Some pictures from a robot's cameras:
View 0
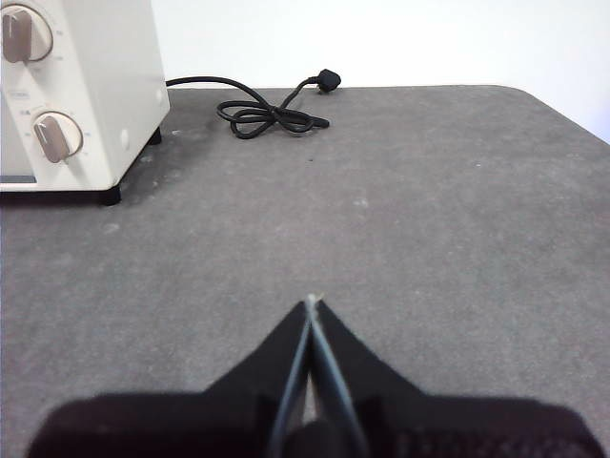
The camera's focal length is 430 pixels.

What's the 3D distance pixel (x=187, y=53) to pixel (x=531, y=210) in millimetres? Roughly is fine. About 570 millimeters.
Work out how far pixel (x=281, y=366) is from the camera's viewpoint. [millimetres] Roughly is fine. The camera is 87 millimeters from pixel (x=281, y=366).
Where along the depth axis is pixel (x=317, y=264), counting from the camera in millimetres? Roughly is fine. Around 338 millimeters.
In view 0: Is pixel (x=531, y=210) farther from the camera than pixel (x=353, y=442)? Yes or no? yes
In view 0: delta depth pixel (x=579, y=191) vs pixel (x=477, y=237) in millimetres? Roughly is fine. by 68 millimeters
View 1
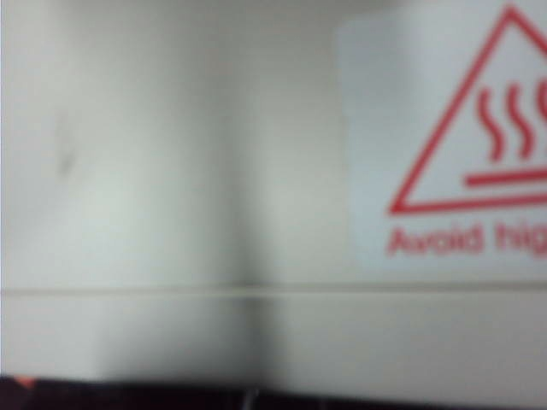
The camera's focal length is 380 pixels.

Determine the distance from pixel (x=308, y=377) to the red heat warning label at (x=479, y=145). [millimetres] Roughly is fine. Straight line: 33 millimeters.
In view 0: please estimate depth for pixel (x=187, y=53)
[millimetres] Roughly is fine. Maybe 701 millimeters.
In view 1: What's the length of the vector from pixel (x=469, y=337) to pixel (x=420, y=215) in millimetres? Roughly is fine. Roughly 14 millimeters in a straight line.
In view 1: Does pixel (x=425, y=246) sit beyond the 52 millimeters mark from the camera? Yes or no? no
